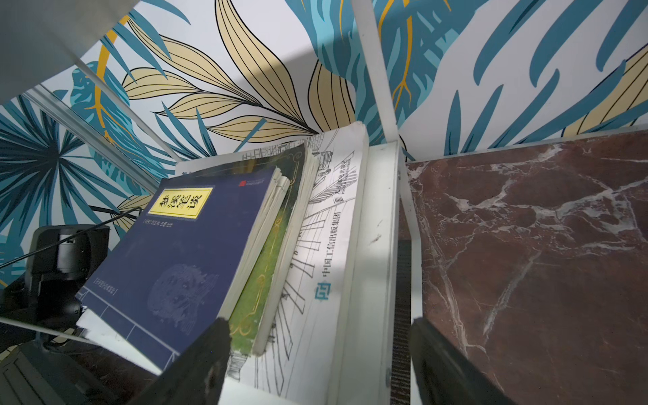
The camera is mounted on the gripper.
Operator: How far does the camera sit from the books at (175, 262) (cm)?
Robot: 17.3 cm from the camera.
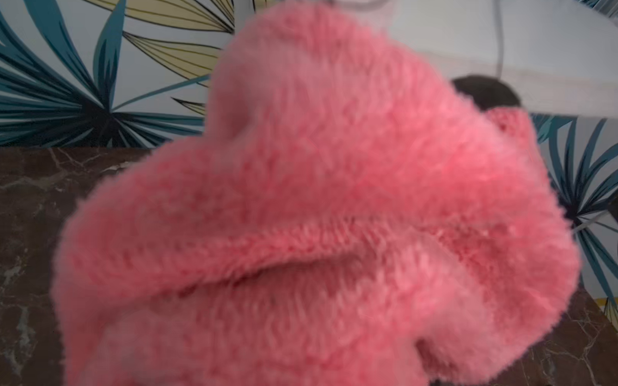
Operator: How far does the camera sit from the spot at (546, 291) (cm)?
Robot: 5.9 cm from the camera.
